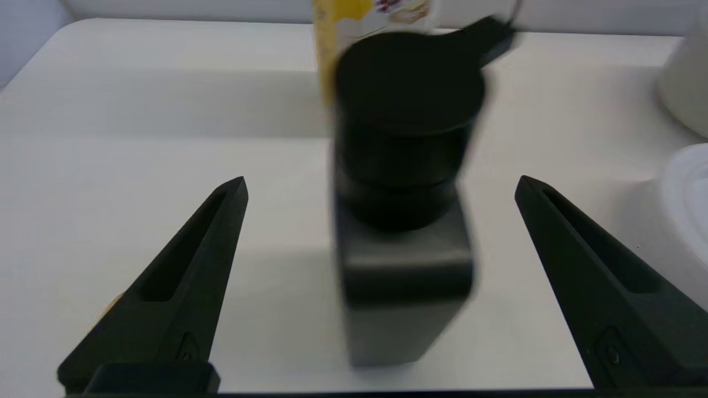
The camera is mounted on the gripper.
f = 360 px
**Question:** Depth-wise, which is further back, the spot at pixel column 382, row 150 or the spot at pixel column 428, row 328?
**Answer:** spot at pixel column 428, row 328

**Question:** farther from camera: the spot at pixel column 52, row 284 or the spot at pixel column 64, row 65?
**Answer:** spot at pixel column 64, row 65

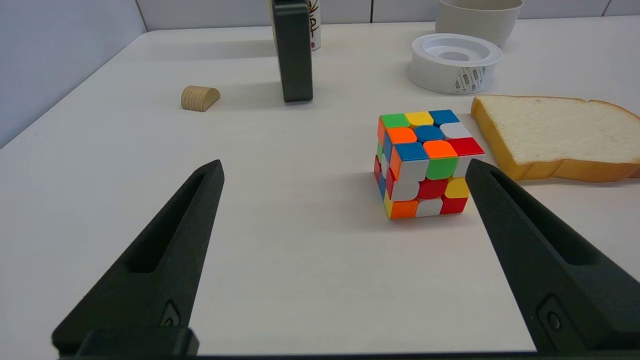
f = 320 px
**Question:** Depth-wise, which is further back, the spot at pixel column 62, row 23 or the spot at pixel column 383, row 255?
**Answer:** spot at pixel column 62, row 23

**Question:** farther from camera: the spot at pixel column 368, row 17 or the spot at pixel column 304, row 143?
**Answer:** spot at pixel column 368, row 17

